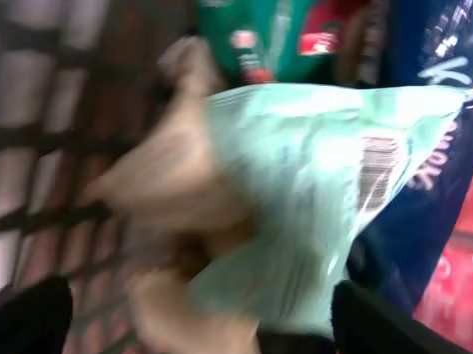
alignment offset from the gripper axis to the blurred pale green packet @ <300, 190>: Right 3.6 centimetres, up 1.7 centimetres.
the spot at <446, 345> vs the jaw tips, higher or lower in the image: Lower.
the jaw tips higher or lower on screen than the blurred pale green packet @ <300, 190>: Lower.
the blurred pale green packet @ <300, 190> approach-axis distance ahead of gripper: 3.3 centimetres.
